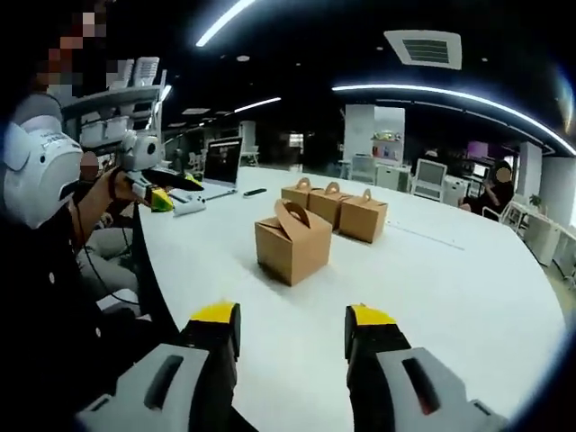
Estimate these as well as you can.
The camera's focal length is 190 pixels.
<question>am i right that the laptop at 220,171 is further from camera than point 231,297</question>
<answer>Yes</answer>
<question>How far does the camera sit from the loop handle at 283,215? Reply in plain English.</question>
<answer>Relative to the camera, the loop handle at 283,215 sits at a depth of 30.2 centimetres.</answer>
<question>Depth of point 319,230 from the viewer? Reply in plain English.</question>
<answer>The scene depth at point 319,230 is 30.1 centimetres.</answer>
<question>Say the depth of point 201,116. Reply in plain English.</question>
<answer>From the viewpoint of this photo, point 201,116 is 510.3 centimetres away.</answer>
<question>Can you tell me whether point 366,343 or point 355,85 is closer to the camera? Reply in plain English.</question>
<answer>Comparing point 366,343 with point 355,85, the nearer to the camera is point 366,343.</answer>
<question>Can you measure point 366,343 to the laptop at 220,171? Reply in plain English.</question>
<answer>The real-world distance between point 366,343 and the laptop at 220,171 is approximately 96.6 centimetres.</answer>
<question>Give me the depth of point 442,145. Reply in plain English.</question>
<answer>In this image, the depth of point 442,145 is roughly 355.7 centimetres.</answer>
